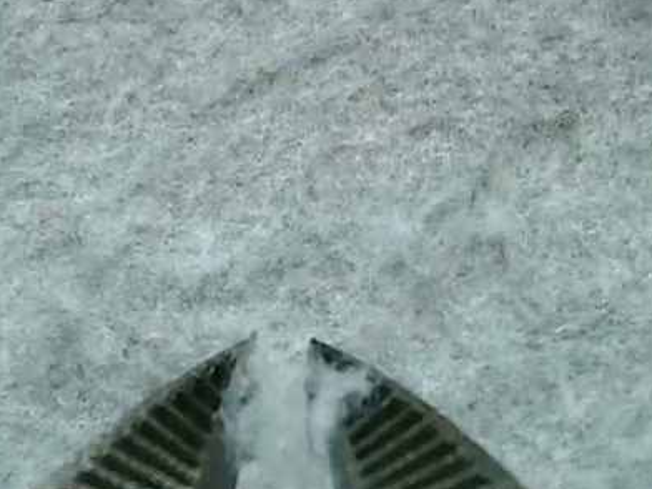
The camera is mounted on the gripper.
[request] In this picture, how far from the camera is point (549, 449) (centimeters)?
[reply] 16.1
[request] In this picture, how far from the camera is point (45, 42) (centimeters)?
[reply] 21.2
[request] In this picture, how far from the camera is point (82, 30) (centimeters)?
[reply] 21.3
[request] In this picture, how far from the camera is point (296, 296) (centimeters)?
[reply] 17.7
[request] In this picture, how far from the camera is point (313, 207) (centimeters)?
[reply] 18.7
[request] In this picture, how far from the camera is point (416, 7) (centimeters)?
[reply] 21.3
